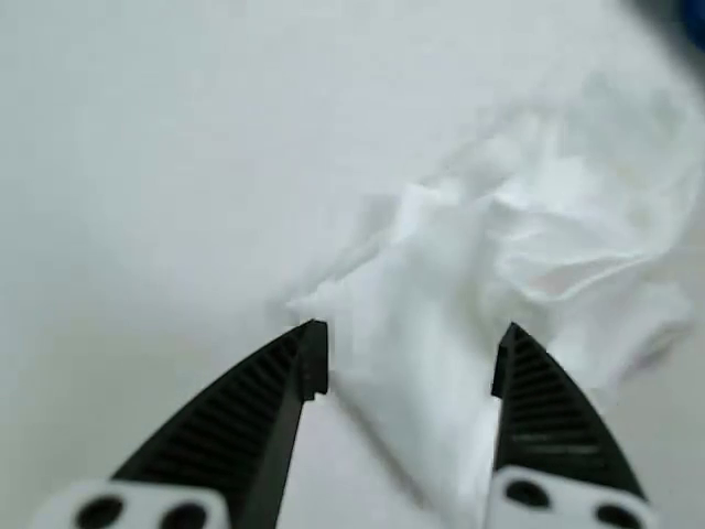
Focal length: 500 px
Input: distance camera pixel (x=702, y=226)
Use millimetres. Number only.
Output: 211
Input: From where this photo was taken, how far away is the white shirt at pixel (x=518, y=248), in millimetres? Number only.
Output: 224
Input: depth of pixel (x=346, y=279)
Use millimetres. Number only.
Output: 239
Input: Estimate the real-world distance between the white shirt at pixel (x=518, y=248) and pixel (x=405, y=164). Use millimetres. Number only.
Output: 64
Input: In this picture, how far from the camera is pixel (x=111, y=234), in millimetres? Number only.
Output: 258
